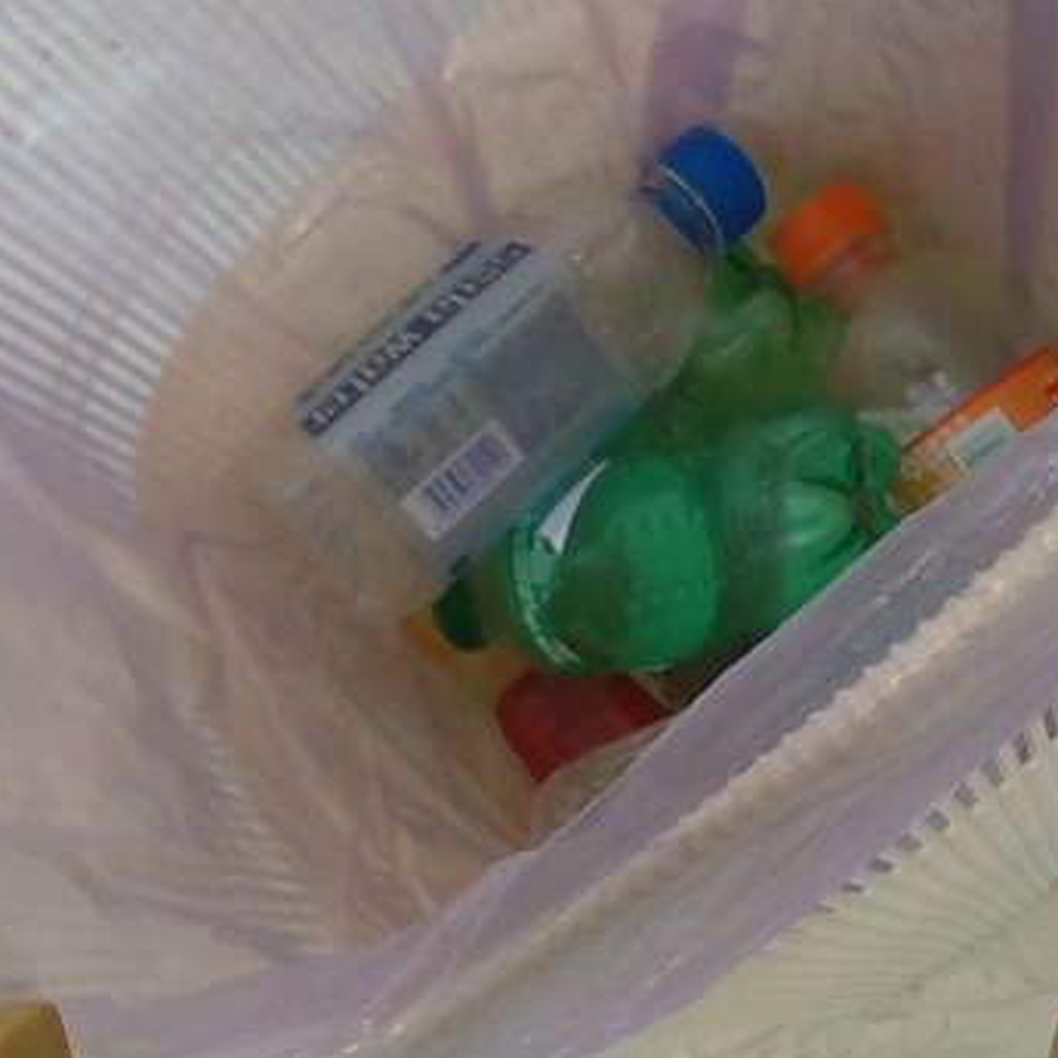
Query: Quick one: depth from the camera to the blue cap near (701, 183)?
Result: 33.3 centimetres
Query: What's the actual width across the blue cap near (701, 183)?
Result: 3.2 centimetres
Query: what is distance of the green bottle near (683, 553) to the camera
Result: 32.9 centimetres
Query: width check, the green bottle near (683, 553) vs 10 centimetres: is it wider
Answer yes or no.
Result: no
